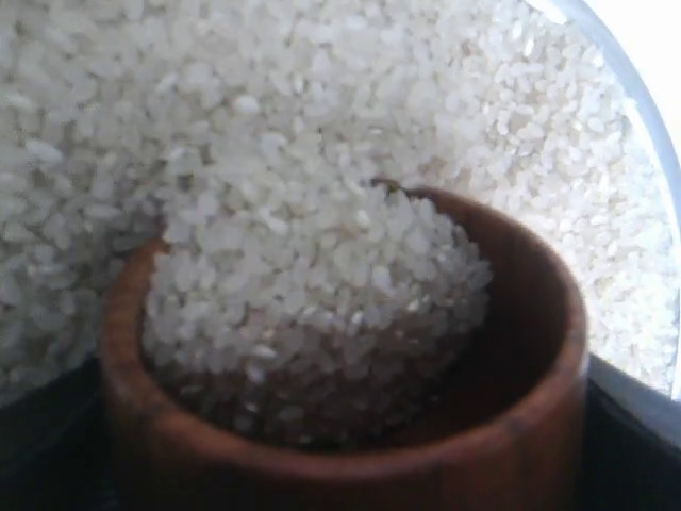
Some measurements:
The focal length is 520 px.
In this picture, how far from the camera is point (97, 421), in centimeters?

Its depth is about 8 cm.

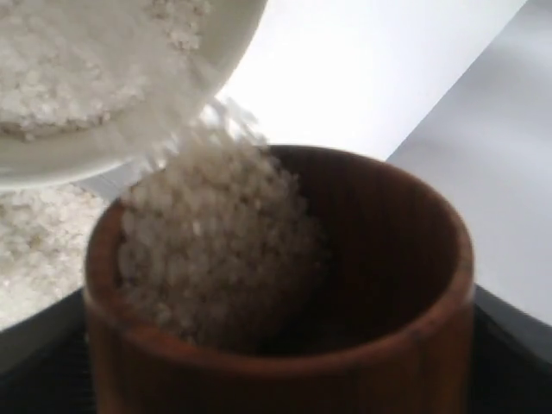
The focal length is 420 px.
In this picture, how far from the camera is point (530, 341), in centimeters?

Its depth is about 7 cm.

